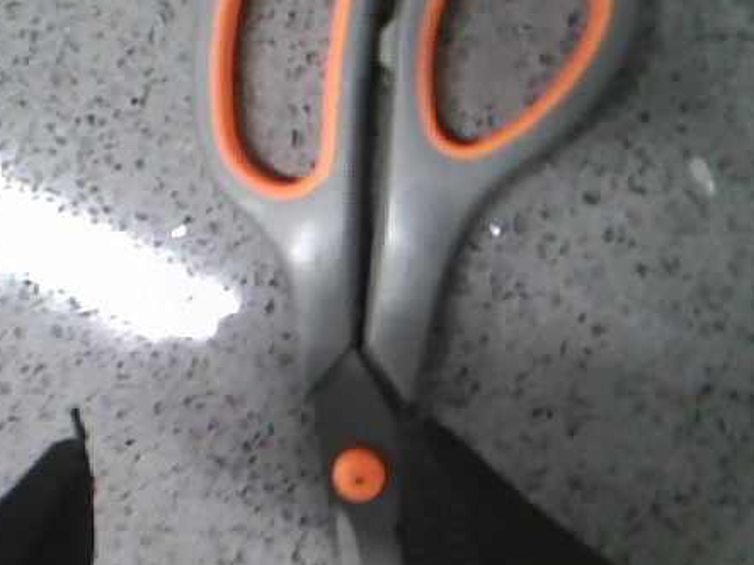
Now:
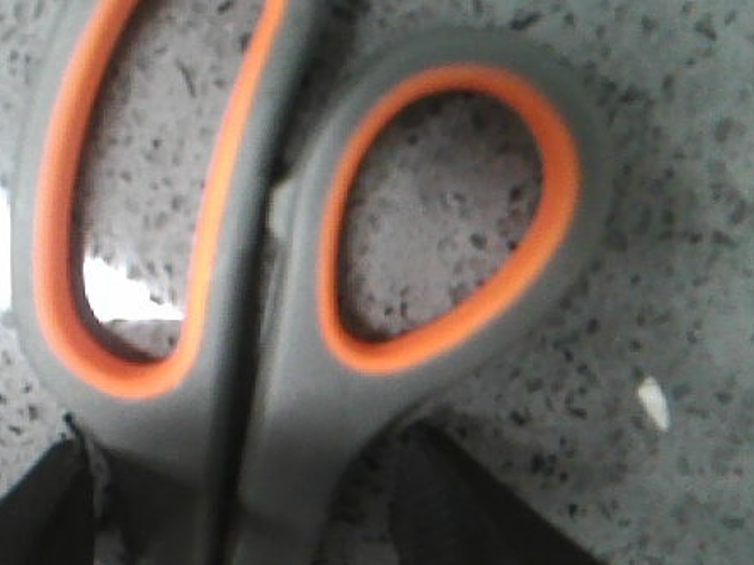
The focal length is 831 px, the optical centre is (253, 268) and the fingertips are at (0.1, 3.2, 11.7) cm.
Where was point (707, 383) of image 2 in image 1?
[745, 155]
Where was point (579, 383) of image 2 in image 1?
[638, 165]
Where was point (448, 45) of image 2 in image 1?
out of view
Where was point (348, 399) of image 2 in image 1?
[449, 180]
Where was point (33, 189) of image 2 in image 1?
[207, 53]
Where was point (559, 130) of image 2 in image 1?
out of view
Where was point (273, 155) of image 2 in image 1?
[378, 4]
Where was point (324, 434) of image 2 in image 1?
[433, 210]
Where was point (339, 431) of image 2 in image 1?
[445, 207]
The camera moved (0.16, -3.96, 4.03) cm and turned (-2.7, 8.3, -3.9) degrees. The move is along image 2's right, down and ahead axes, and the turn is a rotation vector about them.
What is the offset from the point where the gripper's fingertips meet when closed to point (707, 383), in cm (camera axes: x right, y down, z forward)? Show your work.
Same point in image 1: (745, 155)
Lens distortion: small
Without the rotation = (745, 155) rotated by (2.7, -8.3, 3.9) degrees = (604, 152)
Parallax in y = 152 - 383 = -231 px
Pixels from centre = 152 - 268 = -116 px
Depth = (focal length · move down - pixels from centre · move ahead) / parallax = (831 · (-3.96) - (-116) · 4.03) / (-231) = (-3290.76 - (-467.48)) / (-231) = -2823.28 / (-231) = 12.2 cm
Right of the camera = (x - centre x) · depth / focal length = (707 - 253) · 12.2 / 831 = 6.7 cm
Down from the camera = (y - centre y) · depth / focal length = (383 - 268) · 12.2 / 831 = 1.7 cm
Offset = (right, down, depth) - fingertips = (6.7, 1.7, 12.2) - (0.1, 3.2, 11.7) = (6.6, -1.5, 0.5) cm
Between the fingers? no
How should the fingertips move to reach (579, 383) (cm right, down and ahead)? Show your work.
Same point in image 1: (638, 165)
Lens distortion: small
Without the rotation = (638, 165) rotated by (2.7, -8.3, 3.9) degrees = (509, 153)
Parallax in y = 153 - 383 = -230 px
Pixels from centre = 153 - 268 = -115 px
Depth = (focal length · move down - pixels from centre · move ahead) / parallax = (831 · (-3.96) - (-115) · 4.03) / (-230) = (-3290.76 - (-463.45)) / (-230) = -2827.31 / (-230) = 12.3 cm
Right of the camera = (x - centre x) · depth / focal length = (579 - 253) · 12.3 / 831 = 4.8 cm
Down from the camera = (y - centre y) · depth / focal length = (383 - 268) · 12.3 / 831 = 1.7 cm
Offset = (right, down, depth) - fingertips = (4.8, 1.7, 12.3) - (0.1, 3.2, 11.7) = (4.7, -1.5, 0.6) cm
Between the fingers? maybe
